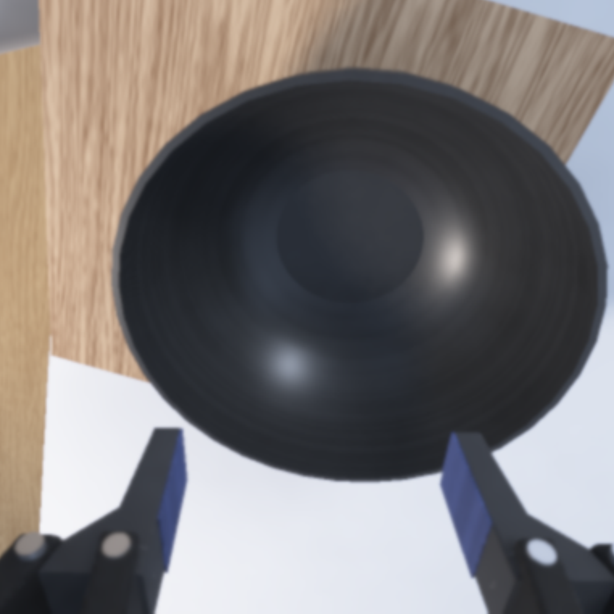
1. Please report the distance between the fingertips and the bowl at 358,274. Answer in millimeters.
~163 mm
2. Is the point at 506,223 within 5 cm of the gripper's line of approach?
no
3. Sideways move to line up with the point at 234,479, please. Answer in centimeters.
left: 4.6 cm
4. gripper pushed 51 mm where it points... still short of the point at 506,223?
yes
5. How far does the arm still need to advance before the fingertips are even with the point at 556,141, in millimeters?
~144 mm
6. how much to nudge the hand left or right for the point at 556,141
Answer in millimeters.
right: 114 mm
